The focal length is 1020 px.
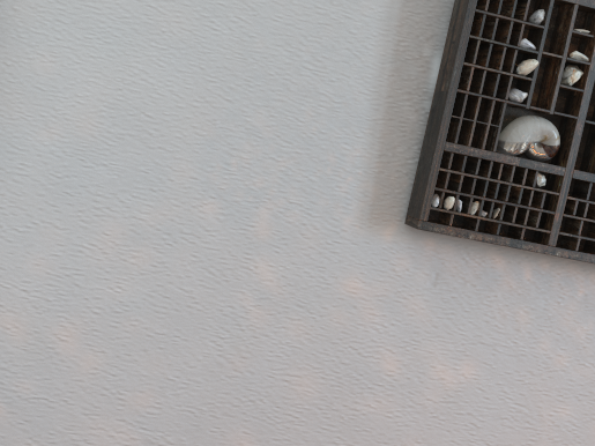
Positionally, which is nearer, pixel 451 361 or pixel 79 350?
pixel 79 350

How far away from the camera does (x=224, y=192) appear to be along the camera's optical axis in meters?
1.59

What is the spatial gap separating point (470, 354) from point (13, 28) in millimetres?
900

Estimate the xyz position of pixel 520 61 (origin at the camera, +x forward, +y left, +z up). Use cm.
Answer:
(167, -36, 26)

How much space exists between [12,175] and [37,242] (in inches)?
4.2

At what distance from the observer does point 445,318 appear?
1.71 meters

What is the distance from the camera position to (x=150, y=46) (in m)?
1.54

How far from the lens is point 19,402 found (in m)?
1.54

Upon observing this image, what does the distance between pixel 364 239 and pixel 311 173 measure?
14 centimetres

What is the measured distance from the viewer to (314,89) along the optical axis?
1611mm

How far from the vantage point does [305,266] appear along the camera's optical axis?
5.37 ft

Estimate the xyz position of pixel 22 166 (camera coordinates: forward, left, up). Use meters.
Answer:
(1.51, 0.41, 0.08)

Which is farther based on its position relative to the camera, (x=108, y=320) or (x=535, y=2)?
(x=535, y=2)

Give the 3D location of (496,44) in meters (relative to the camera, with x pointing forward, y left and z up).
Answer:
(1.61, -0.31, 0.28)

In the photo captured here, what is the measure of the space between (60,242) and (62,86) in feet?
0.77

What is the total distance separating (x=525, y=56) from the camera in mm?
1665

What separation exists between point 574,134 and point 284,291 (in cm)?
53

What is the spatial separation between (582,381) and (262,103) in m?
0.73

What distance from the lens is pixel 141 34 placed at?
1.53 metres

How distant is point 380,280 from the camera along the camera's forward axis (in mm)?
1671

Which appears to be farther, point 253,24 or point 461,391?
point 461,391
